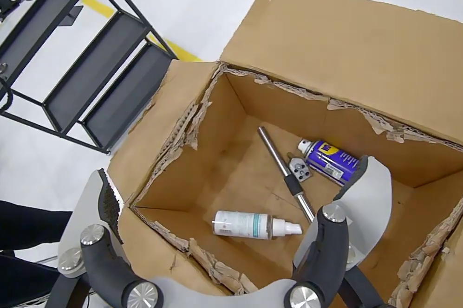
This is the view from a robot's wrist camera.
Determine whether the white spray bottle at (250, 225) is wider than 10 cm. No
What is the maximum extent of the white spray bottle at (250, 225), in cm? Looks like 13.8 cm.
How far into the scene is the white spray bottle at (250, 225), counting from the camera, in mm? It's roughly 341 mm from the lens.
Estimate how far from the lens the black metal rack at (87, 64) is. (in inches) Depth: 48.5 in.
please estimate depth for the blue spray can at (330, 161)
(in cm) Maybe 32.3 cm.
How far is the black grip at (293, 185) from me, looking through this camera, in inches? 13.9 in or so.
